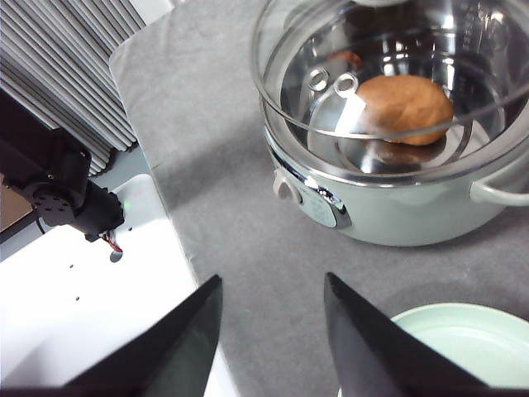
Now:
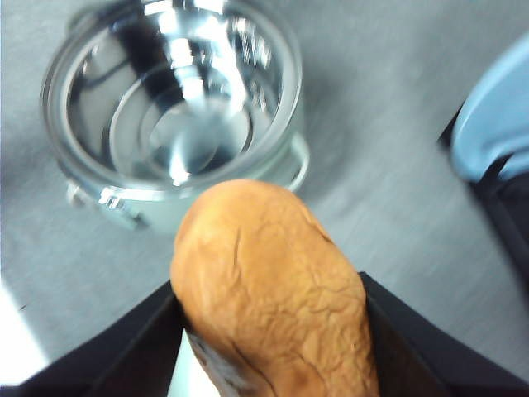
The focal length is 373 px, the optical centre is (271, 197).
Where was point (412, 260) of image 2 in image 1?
out of view
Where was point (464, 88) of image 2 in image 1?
out of view
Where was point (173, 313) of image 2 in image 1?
on the gripper
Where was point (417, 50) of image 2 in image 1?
out of view
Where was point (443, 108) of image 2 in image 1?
out of view
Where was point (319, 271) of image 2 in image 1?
moved
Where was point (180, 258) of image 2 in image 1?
moved
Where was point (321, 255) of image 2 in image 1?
moved
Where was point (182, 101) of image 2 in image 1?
hidden
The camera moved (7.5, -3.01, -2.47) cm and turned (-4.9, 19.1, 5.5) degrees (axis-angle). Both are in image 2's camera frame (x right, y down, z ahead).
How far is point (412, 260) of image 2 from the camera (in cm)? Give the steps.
In image 1: out of view, so can't triangulate
Depth ≈ 40.1 cm
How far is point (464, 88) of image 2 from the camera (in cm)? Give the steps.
In image 1: out of view, so can't triangulate
Depth ≈ 47.4 cm
